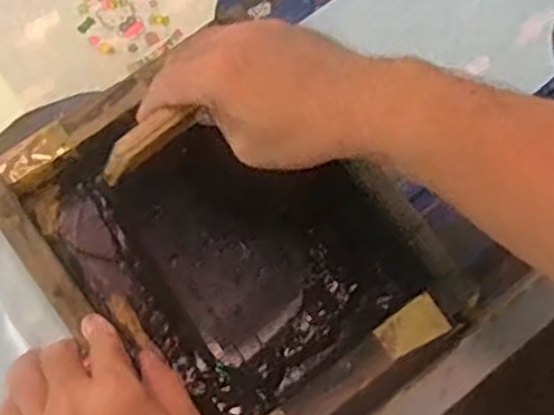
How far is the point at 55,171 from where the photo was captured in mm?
526

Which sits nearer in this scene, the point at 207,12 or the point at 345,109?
the point at 345,109

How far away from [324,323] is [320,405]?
2.92 inches

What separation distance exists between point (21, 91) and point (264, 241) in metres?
0.232

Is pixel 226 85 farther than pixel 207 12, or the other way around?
pixel 207 12

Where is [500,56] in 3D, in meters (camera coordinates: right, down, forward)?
(0.185, -0.125, 0.635)

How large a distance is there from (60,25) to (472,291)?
0.393m

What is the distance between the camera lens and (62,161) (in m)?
0.525

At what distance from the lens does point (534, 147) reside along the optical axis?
386mm

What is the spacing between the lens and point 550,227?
39.2 cm

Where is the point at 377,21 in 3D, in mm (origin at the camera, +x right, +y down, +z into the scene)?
(83, -157, 636)

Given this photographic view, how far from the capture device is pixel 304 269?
55.3 centimetres

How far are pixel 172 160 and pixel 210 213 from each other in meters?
0.053

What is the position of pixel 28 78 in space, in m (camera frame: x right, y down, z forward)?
(-0.205, -0.105, 0.580)

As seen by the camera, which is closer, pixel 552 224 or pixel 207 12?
pixel 552 224

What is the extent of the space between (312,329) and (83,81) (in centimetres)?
27.3

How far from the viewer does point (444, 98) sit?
1.299 feet

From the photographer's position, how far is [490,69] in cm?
62.8

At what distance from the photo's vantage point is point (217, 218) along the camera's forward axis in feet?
1.843

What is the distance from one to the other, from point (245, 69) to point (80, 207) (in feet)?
0.680

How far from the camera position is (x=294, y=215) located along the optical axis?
0.565 m
